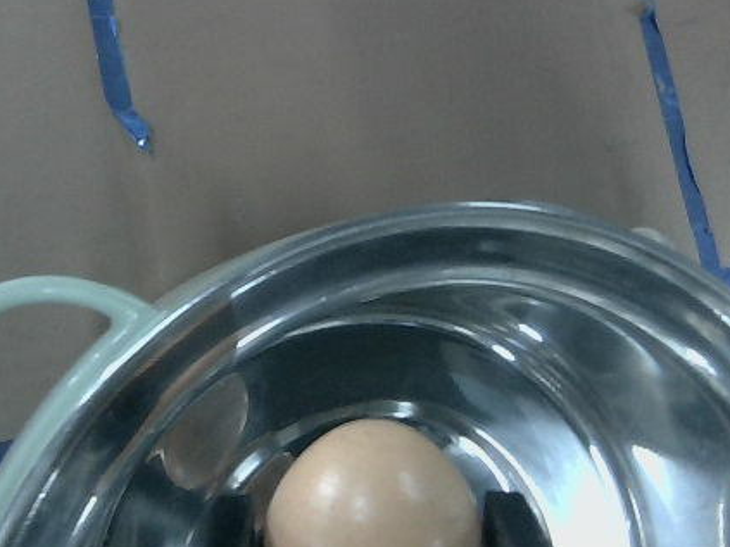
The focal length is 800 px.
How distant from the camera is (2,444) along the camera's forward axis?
0.275 m

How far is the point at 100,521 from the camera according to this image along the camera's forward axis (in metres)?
0.184

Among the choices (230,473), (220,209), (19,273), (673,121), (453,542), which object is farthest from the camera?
(673,121)

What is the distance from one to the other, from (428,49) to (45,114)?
15.8cm

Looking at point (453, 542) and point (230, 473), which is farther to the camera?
point (230, 473)

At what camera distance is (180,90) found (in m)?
0.305

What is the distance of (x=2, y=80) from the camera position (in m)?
0.286

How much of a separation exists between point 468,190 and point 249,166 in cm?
9.3

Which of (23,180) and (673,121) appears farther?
(673,121)

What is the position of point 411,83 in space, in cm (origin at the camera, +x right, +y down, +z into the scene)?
(1.9, -7.9, 33.4)

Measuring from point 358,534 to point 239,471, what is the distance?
7.6cm

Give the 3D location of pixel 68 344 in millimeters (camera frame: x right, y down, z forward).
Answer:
(-108, 26, 285)

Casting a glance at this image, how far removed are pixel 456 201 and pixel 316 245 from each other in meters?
0.158

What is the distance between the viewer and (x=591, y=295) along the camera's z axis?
213 mm

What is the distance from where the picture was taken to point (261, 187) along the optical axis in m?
0.311

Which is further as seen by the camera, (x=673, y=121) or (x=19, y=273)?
(x=673, y=121)

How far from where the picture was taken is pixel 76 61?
11.60 inches

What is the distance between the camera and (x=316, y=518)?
142 millimetres

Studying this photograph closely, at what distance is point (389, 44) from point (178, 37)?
8.7 cm

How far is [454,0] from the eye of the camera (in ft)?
1.127

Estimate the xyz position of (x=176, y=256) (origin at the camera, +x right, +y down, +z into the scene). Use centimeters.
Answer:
(-7.1, -0.7, 29.9)

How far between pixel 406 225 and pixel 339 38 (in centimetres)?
16.1

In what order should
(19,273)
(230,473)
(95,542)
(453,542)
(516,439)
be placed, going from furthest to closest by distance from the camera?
(19,273) > (516,439) > (230,473) > (95,542) > (453,542)
